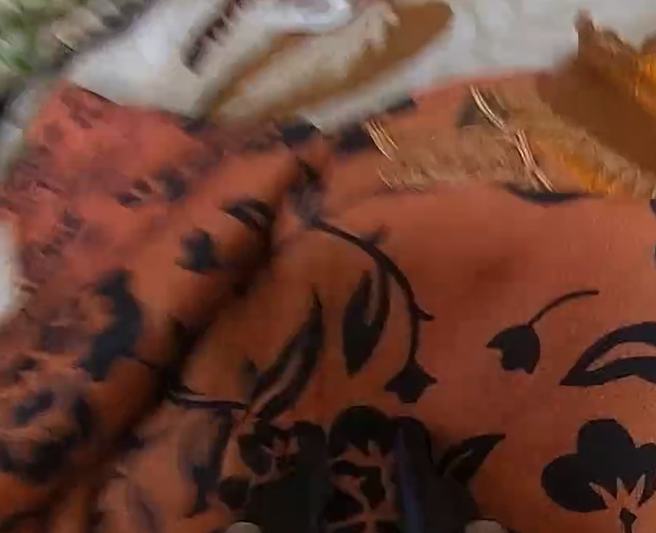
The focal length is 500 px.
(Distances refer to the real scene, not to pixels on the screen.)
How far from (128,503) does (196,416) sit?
3.8cm

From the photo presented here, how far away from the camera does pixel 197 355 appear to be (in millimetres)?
152

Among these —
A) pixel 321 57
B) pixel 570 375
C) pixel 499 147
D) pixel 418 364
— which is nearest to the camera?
pixel 570 375

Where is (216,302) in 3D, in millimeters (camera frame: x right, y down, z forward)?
(-34, 11, 150)

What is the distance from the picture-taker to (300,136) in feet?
0.544

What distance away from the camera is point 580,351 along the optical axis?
9.9cm

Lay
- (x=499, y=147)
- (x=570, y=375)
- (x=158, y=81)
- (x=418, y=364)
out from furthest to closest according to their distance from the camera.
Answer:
(x=158, y=81), (x=499, y=147), (x=418, y=364), (x=570, y=375)

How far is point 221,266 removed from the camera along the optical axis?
14.5cm

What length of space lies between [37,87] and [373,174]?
39.6 cm

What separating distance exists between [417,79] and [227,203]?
97 mm

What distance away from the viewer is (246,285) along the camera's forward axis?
0.510 ft

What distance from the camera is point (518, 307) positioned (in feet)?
0.370

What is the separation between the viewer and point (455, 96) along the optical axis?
0.158 m

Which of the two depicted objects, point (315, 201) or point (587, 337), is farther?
point (315, 201)

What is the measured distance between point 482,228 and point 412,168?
0.117ft

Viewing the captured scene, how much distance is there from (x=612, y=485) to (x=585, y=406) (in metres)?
0.019

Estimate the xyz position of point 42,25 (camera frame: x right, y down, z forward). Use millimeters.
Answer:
(-258, -222, 354)

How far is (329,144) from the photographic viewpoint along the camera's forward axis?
0.172 metres

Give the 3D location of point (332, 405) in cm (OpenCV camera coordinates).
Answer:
(0.1, 3.6, 12.5)

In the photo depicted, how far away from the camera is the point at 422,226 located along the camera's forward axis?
13.6cm

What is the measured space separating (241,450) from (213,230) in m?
0.065

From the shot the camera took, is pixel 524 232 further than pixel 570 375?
Yes

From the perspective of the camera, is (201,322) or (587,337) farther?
(201,322)
